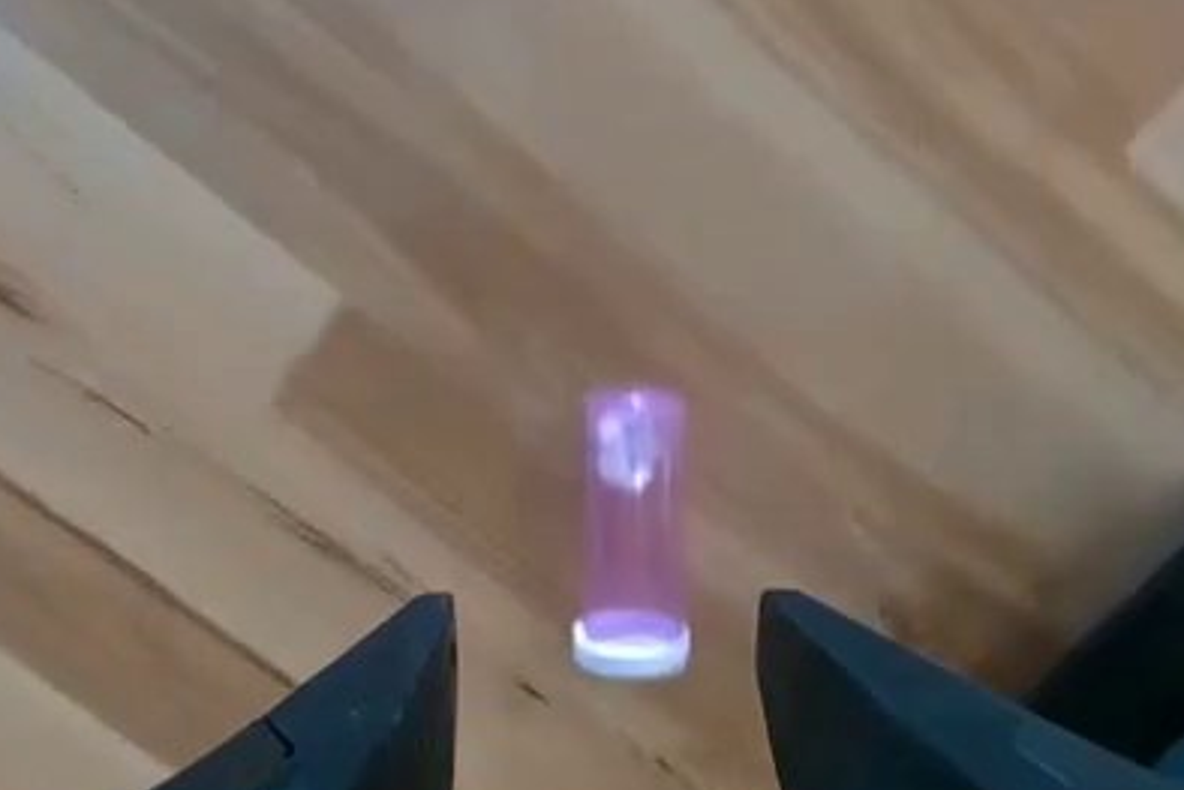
Quick one: is the pink medicine bottle under 1 cm wide?
A) No B) Yes
A)
Next: overall length of the pink medicine bottle.
A) 4.9 cm B) 3.3 cm C) 2.2 cm D) 7.2 cm
D)
Along the viewing direction, how far away is the pink medicine bottle?
A) 51.9 cm B) 5.1 cm C) 23.9 cm D) 11.0 cm
C)
